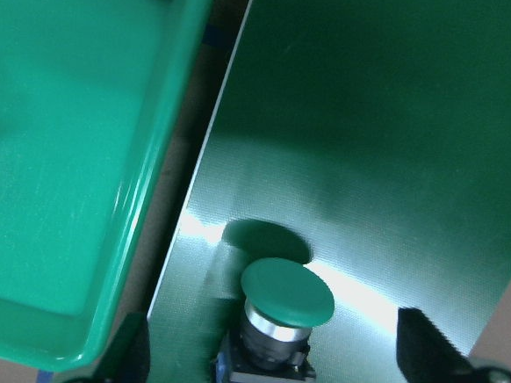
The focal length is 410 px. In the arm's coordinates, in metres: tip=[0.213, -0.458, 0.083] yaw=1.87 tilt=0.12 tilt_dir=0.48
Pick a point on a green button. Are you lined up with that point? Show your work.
Green button: at (286, 289)
Spot straight below the gripper: (269, 318)
Error right in the image ≈ 0.008 m
Error up in the image ≈ 0.008 m
Image right, in the arm's axes = (cos(yaw), sin(yaw)) = (cos(1.87), sin(1.87)) = (-0.295, 0.956)
Image up, in the arm's axes = (-sin(yaw), cos(yaw)) = (-0.956, -0.295)
Move = error right · image right + error up · image up = 0.008 · (-0.295, 0.956) + 0.008 · (-0.956, -0.295) = (-0.010, 0.005) m
New position = tip + move = (0.213, -0.458) + (-0.010, 0.005) = (0.203, -0.453) m
Distance to move = √((-0.010)² + 0.005²) = 0.011 m
Lined up (within 0.02 m)? 0.011 < 0.02, so yes
